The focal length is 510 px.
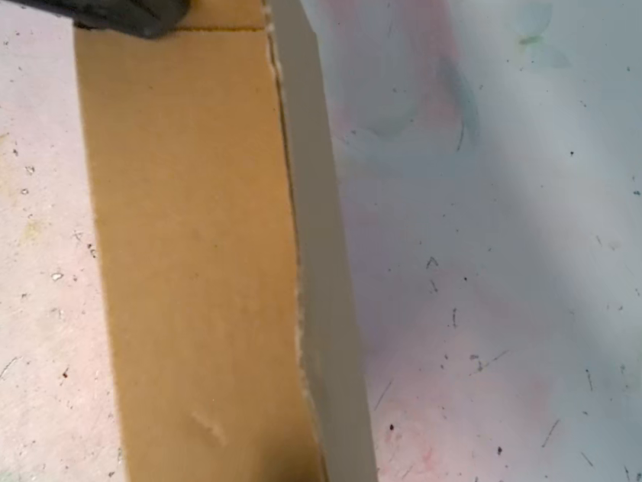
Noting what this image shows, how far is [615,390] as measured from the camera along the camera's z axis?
303 millimetres

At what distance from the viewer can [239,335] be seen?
106mm

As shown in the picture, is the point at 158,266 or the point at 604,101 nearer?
the point at 158,266

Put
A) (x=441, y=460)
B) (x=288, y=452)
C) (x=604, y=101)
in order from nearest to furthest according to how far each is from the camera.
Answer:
(x=288, y=452), (x=441, y=460), (x=604, y=101)

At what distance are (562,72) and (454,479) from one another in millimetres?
234

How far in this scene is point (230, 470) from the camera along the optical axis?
10.5 centimetres

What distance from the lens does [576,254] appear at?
31.1 cm

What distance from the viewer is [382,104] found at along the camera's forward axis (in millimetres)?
300

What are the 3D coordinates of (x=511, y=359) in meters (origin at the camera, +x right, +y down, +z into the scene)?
(0.105, 0.062, 0.293)

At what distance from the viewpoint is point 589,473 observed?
292 millimetres

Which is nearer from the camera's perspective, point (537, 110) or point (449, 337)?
point (449, 337)

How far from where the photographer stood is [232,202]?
0.107 m

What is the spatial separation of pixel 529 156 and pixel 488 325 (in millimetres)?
98

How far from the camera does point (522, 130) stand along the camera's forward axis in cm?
31.5

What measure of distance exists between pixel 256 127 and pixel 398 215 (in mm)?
195

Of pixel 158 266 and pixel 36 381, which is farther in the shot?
pixel 36 381

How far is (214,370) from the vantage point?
108mm

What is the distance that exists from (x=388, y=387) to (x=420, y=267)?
63 millimetres

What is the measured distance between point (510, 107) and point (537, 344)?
131 millimetres

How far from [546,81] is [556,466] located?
0.209 m

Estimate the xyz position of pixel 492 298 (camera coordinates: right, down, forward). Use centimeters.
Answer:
(9.6, 3.0, 29.6)

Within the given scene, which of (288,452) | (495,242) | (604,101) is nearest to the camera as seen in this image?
(288,452)

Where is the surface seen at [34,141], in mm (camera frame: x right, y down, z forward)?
(-147, -47, 258)
